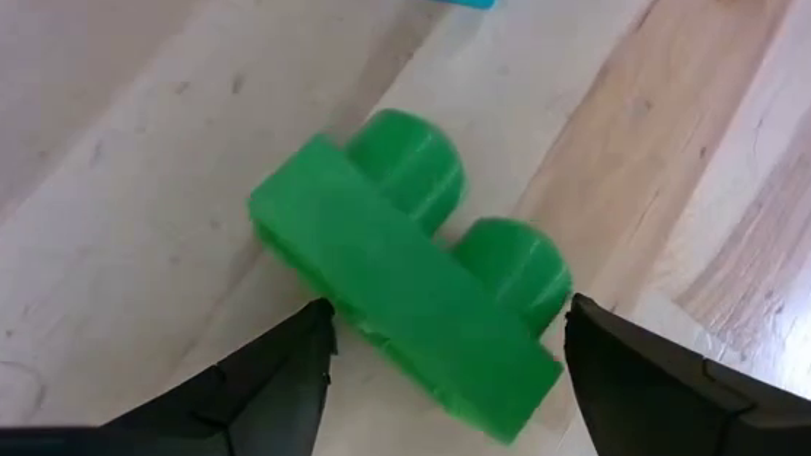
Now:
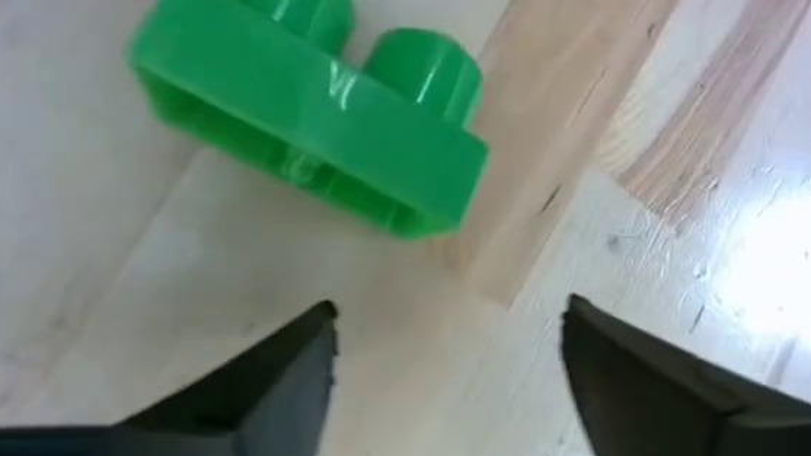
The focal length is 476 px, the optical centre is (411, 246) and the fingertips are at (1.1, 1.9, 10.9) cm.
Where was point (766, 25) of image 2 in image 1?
out of view
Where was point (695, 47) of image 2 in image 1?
[749, 166]
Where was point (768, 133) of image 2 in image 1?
out of view
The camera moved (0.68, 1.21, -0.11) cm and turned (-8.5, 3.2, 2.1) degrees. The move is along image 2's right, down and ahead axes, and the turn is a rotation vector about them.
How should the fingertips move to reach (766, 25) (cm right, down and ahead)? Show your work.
In image 1: out of view, so can't triangulate
Depth by eye ≈ 15.2 cm
Right of the camera ≈ 11.5 cm
Down from the camera ≈ -7.2 cm
Offset = (right, down, depth) − fingertips = (11.5, -7.2, 15.2) − (1.1, 1.9, 10.9) = (10.4, -9.1, 4.3) cm
Between the fingers? no
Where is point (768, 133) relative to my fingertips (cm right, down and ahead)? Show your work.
In image 1: out of view, so can't triangulate
Depth by eye ≈ 15.4 cm
Right of the camera ≈ 11.7 cm
Down from the camera ≈ -3.7 cm
Offset = (right, down, depth) − fingertips = (11.7, -3.7, 15.4) − (1.1, 1.9, 10.9) = (10.6, -5.6, 4.5) cm
Between the fingers? no
